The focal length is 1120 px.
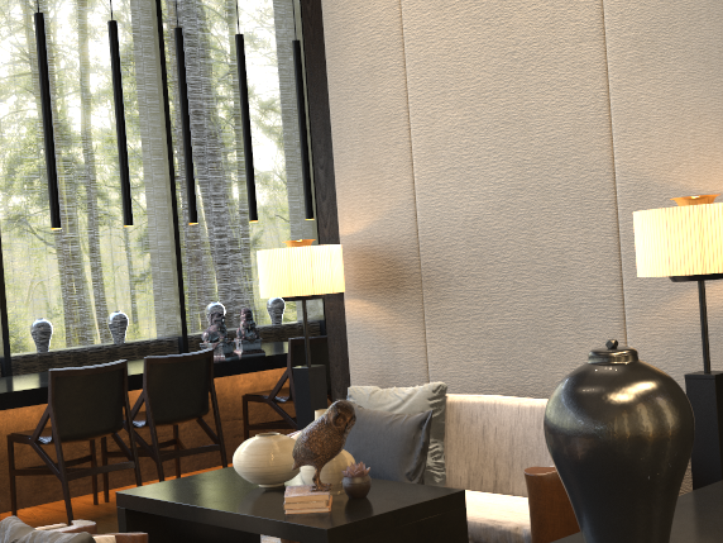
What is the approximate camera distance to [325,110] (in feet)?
16.9

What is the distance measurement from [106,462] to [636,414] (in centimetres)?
445

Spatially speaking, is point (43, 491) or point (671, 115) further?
point (43, 491)

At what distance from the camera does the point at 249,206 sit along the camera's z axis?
24.7 ft

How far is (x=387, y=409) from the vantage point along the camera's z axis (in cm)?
437

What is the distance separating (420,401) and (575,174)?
1.03 meters

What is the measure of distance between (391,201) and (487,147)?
22.2 inches

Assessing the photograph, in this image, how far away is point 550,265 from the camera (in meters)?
4.32

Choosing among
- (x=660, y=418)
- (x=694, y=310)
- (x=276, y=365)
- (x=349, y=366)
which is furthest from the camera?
(x=276, y=365)

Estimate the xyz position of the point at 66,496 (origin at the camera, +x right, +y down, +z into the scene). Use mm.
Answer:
(-1471, 1122, 5465)

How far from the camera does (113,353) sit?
8.13 m

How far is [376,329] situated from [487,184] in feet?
2.90

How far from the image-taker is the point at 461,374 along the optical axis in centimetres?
466

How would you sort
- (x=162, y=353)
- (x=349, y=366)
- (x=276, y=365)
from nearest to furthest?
(x=349, y=366) < (x=276, y=365) < (x=162, y=353)

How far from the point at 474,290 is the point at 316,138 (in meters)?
1.12

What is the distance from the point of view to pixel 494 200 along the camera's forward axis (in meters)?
4.49

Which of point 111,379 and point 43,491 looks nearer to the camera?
point 111,379

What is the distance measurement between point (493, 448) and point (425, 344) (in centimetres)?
74

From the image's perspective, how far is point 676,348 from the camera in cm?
397

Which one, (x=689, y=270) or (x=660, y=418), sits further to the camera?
(x=689, y=270)

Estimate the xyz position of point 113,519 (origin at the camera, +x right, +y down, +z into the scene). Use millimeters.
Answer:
(-1297, 1295, 5742)

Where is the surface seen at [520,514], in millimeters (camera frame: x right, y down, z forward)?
(527, 810, 3763)

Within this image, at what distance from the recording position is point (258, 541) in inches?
160
